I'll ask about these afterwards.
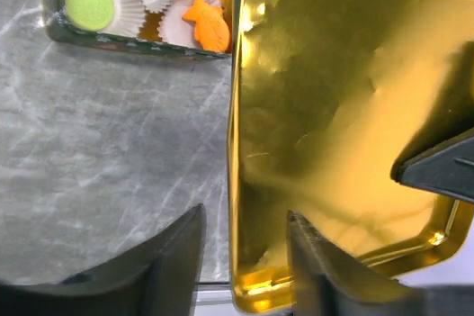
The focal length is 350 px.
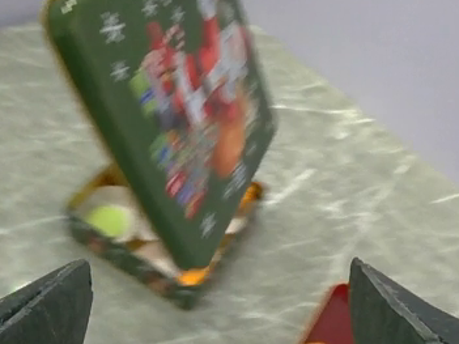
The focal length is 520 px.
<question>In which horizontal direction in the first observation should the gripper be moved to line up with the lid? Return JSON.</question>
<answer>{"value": "right"}</answer>
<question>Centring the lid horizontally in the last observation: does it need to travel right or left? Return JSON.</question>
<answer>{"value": "right"}</answer>
